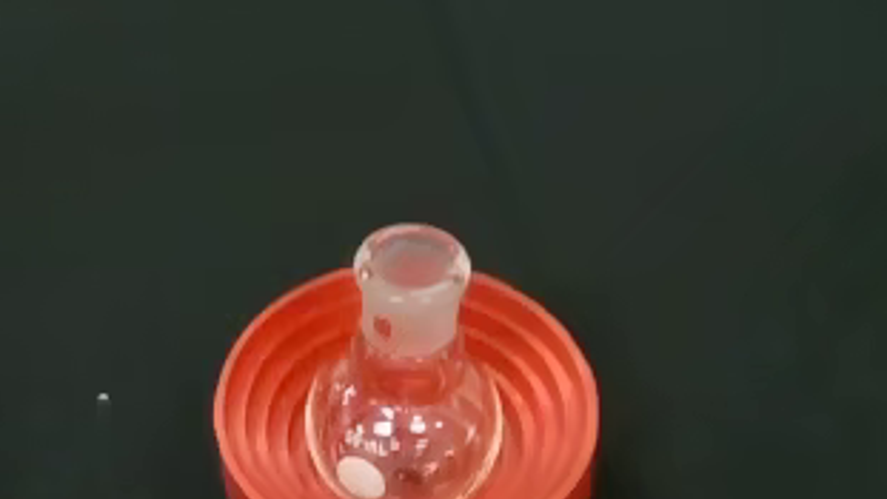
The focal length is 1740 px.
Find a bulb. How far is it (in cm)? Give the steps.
Location: (403, 414)
Edge pixels: (320, 372), (486, 372)
Apparent span = 486 - 320 = 166 px
Physical span ≈ 4.1 cm
Depth = focal length · physical span / apparent span = 1740 · 4.1 / 166 = 43.0 cm
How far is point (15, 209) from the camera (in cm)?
56.5
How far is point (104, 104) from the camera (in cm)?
59.8
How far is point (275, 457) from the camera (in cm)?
43.3
